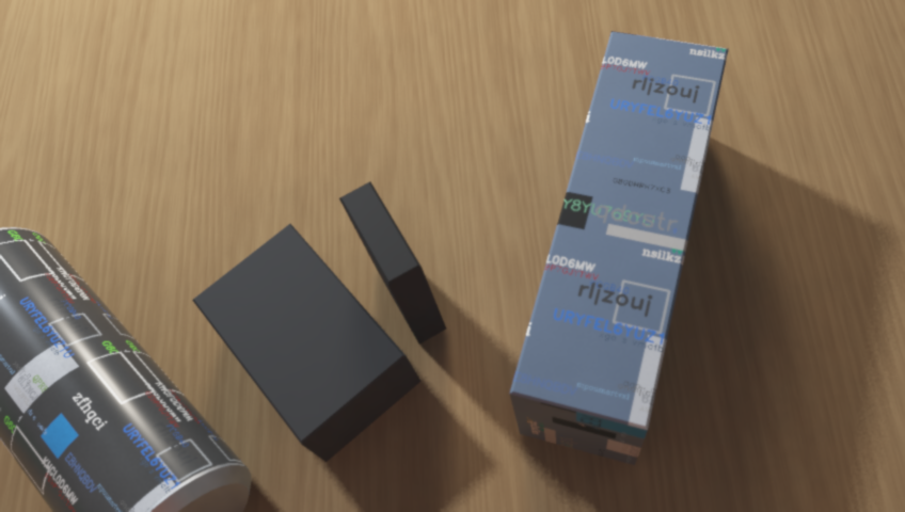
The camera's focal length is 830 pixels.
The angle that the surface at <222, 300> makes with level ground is 0 deg.
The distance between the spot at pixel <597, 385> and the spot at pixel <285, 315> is 111 mm.
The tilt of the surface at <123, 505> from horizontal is 6 deg.
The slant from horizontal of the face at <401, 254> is 0 deg.
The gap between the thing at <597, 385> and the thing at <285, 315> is 39 mm.
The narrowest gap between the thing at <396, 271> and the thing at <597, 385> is 36 mm.
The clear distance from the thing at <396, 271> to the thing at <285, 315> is 8 mm.
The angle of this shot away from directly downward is 26 deg.
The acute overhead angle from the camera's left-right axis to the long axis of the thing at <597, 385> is 73 deg.
